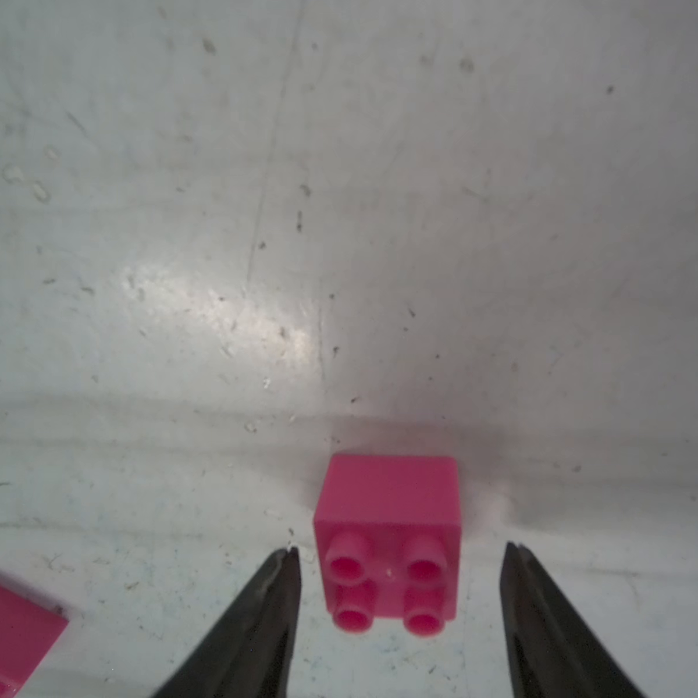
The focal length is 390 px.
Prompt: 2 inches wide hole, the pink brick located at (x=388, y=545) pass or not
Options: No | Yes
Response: Yes

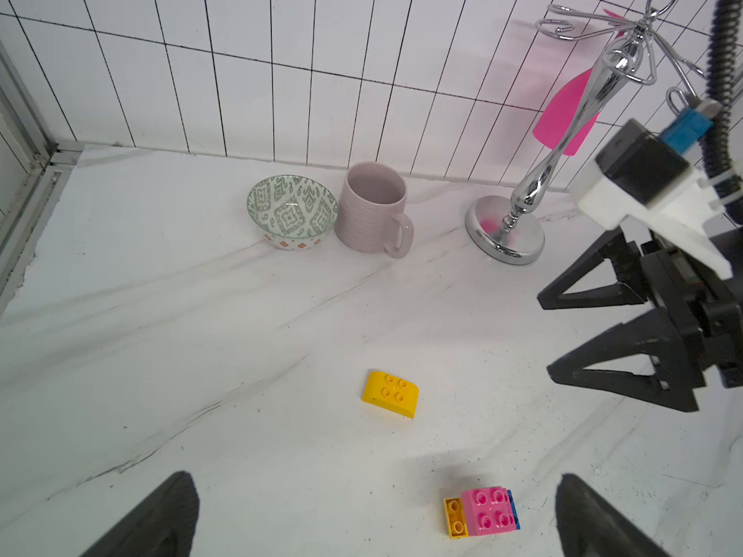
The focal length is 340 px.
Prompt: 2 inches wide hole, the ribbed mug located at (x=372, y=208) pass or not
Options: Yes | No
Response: No

